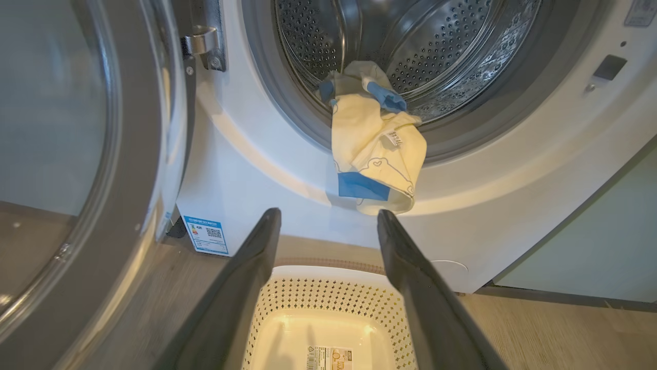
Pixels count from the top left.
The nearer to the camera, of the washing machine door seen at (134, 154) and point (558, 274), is the washing machine door seen at (134, 154).
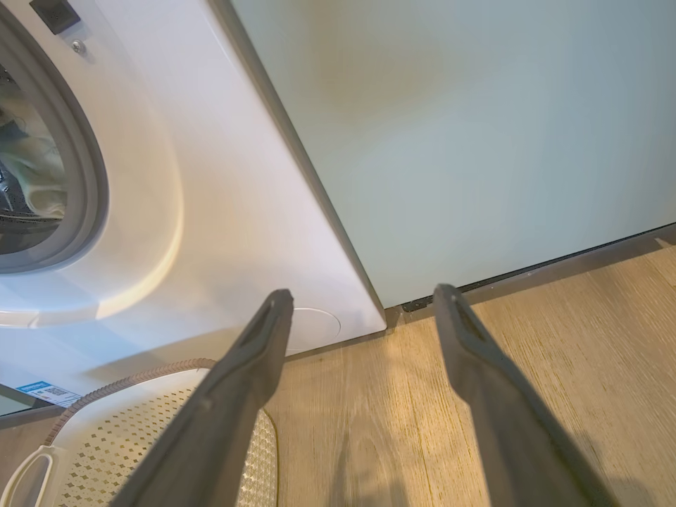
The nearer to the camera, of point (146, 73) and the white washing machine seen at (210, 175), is point (146, 73).
